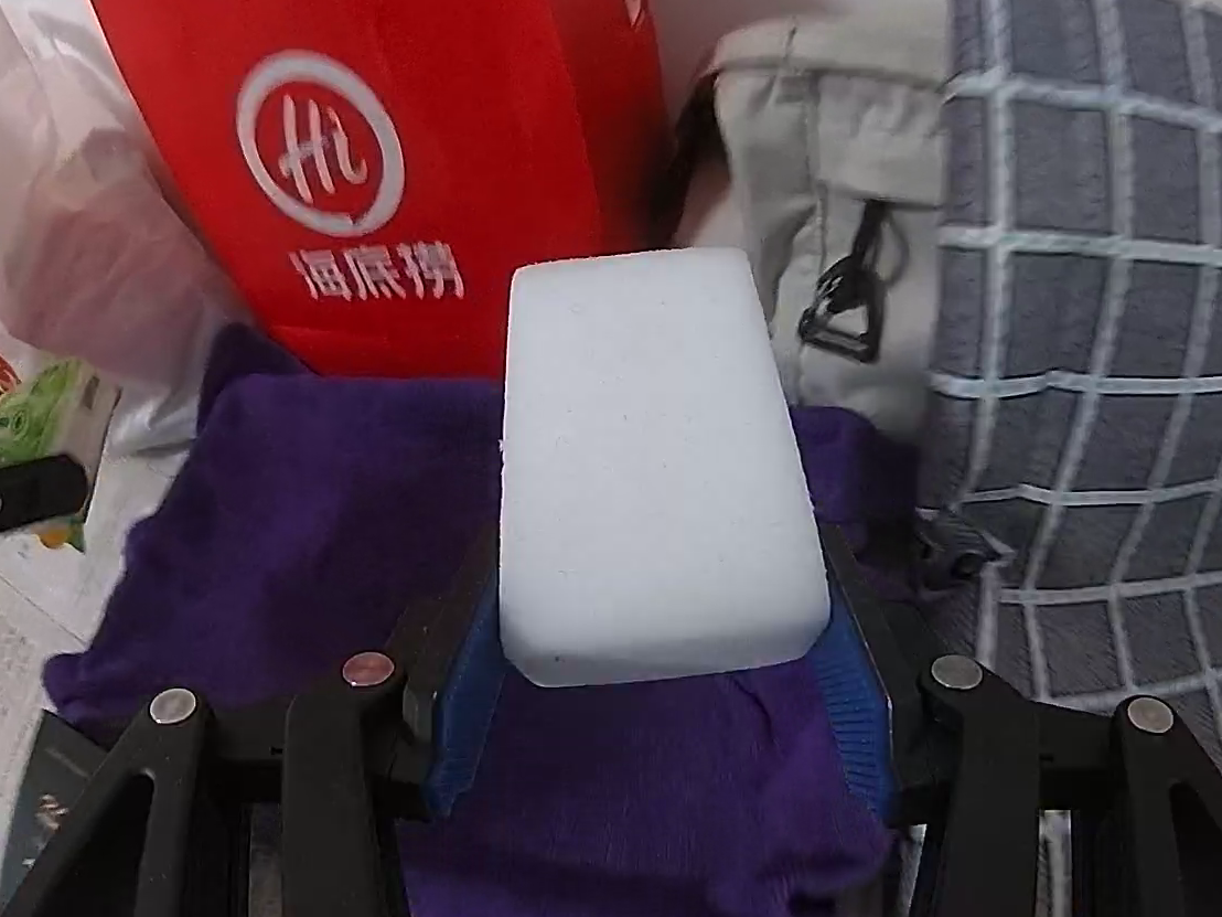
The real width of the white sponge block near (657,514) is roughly 4.7cm.
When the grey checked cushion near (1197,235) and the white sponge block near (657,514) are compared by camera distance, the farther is the grey checked cushion.
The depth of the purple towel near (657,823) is 19.2cm.
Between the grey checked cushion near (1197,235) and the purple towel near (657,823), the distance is 25.7cm.
